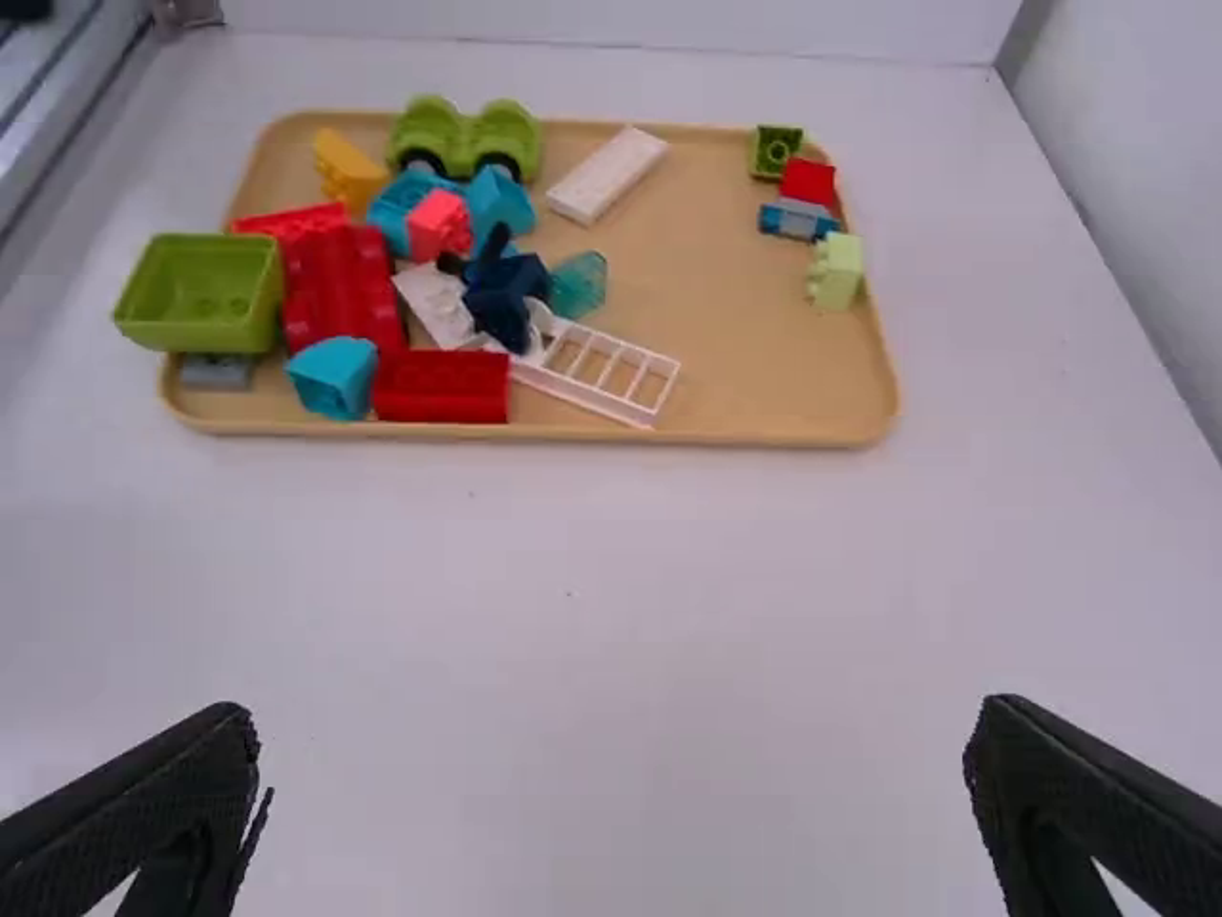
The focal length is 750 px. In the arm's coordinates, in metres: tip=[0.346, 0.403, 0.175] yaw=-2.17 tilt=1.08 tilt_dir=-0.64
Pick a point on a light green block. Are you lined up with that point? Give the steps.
Light green block: at (833, 276)
Where the gripper would land if lowered vertically: (574, 910)
Offset right in the image: about 0.136 m
Offset up in the image: about 0.307 m
Image right, in the arm's axes = (cos(yaw), sin(yaw)) = (cos(-2.17), sin(-2.17)) = (-0.564, -0.826)
Image up, in the arm's axes = (-sin(yaw), cos(yaw)) = (0.826, -0.564)
Move = offset right * image right + offset up * image up = 0.136 * (-0.564, -0.826) + 0.307 * (0.826, -0.564) = (0.177, -0.285) m
Goal = tip + move = (0.346, 0.403) + (0.177, -0.285) = (0.523, 0.118) m
Distance to move = sqrt(0.177^2 + (-0.285)^2) = 0.335 m
Lined up (within 0.02 m)? 0.335 >= 0.02, so no
